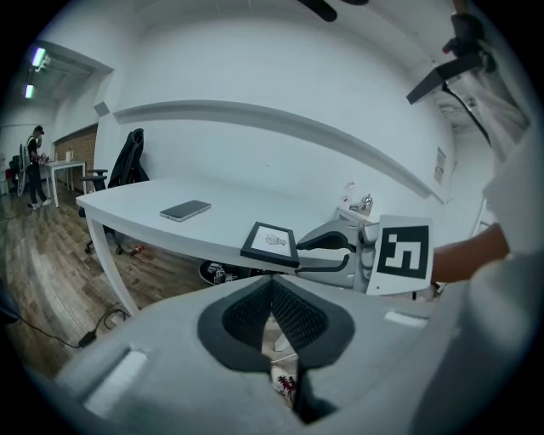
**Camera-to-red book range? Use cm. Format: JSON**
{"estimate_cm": null}

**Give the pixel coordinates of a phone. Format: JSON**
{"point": [185, 210]}

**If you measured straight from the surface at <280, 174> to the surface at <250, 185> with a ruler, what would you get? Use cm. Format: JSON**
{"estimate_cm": 32.3}

